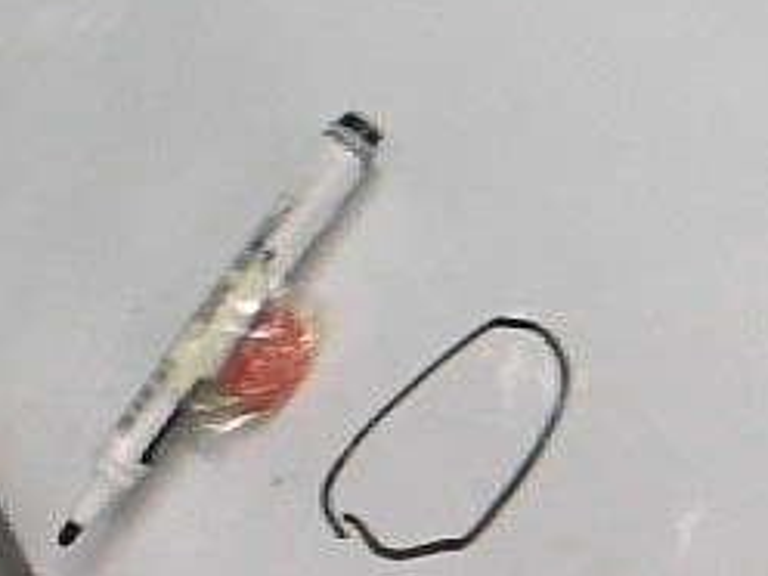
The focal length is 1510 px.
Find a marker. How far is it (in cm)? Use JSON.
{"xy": [305, 212], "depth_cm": 40.2}
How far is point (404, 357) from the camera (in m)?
0.39
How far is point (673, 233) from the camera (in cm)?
35.2
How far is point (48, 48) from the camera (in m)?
0.53
